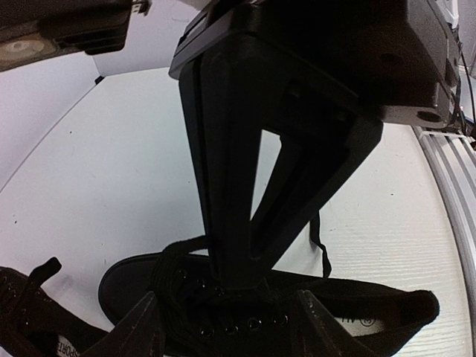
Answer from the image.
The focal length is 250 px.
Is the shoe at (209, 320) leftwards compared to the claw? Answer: yes
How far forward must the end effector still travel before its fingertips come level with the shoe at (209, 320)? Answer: About 2.8 centimeters.
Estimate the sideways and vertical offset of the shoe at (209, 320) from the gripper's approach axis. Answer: Left 1.5 centimeters, then down 6.1 centimeters.
